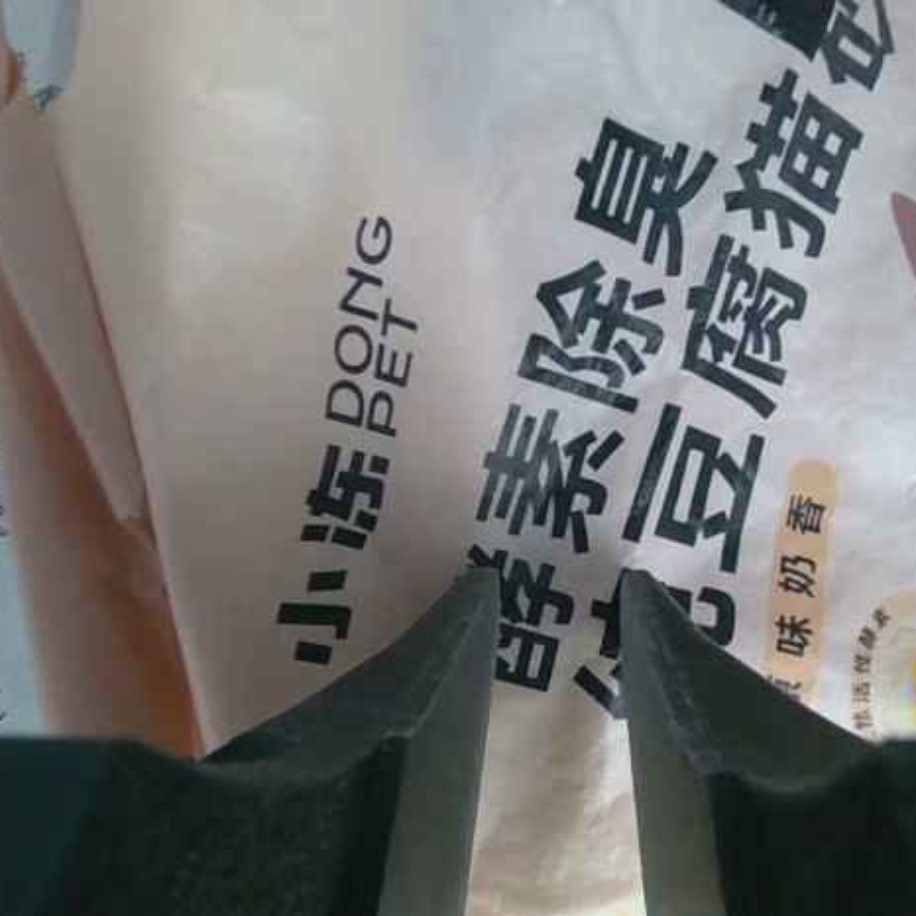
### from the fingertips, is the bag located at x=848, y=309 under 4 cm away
no

